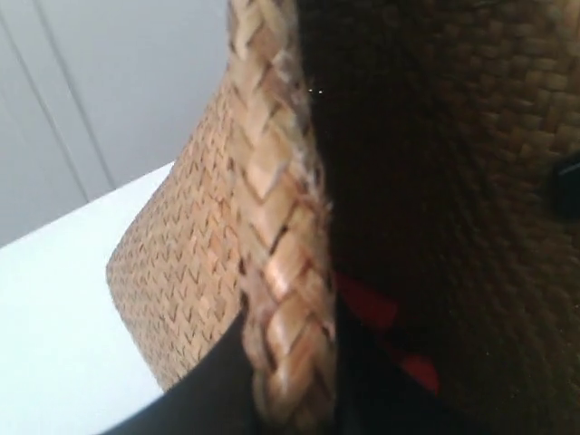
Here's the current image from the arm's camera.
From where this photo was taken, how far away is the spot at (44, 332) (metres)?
0.518 m.
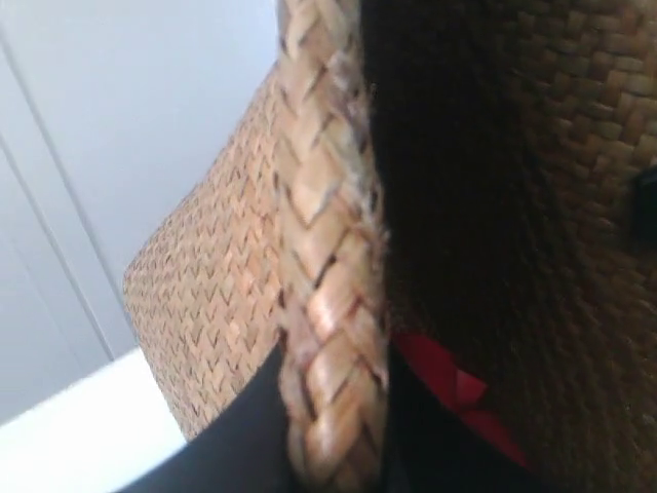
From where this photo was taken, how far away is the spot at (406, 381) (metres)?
0.088 m.
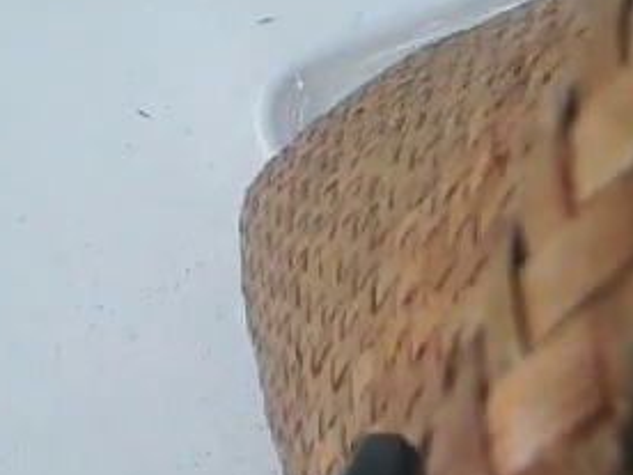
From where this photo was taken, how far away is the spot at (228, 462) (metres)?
0.398 m.
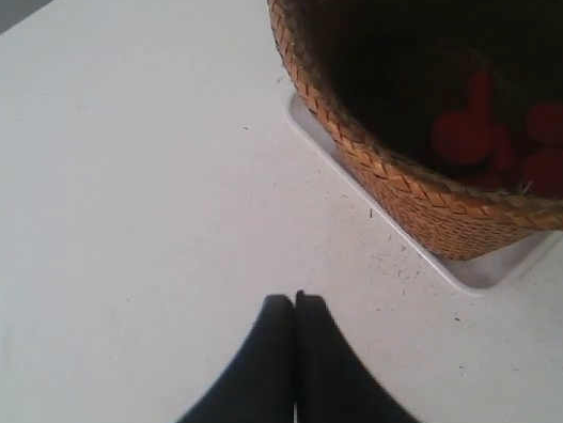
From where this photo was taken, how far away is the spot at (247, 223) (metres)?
0.482 m.
